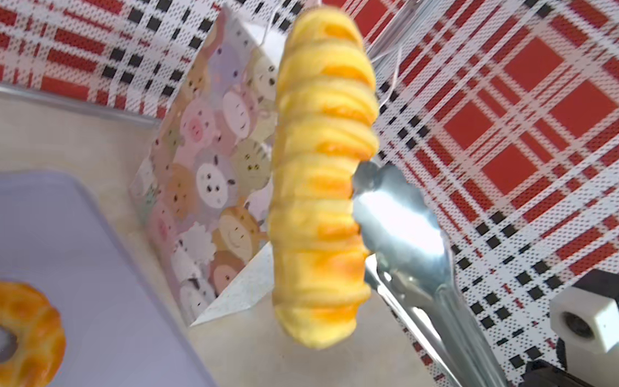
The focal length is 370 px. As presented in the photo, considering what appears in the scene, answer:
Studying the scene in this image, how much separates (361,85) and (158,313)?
0.35 m

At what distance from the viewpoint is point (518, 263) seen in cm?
71.8

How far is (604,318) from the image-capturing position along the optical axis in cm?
23.7

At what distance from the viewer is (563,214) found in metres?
0.69

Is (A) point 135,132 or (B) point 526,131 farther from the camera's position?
(B) point 526,131

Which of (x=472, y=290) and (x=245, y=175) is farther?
(x=472, y=290)

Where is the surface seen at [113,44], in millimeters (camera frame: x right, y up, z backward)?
(-302, 212, -563)

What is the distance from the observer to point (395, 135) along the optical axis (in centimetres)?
86.7

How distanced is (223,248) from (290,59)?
0.863ft

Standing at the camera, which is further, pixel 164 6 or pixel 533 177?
pixel 533 177

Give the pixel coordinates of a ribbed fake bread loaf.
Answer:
(320, 183)

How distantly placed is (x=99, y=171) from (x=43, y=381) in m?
0.28

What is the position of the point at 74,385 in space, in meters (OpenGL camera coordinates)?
(-0.207, -0.158, -0.300)

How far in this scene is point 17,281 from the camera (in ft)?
1.06

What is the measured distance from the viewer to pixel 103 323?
1.157 ft

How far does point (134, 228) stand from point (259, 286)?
0.18 metres

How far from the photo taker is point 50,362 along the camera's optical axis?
27.9 cm

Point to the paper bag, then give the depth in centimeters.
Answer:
[215,171], 38.9 centimeters

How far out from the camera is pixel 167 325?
40.0 cm

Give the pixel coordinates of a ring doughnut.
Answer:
(27, 348)
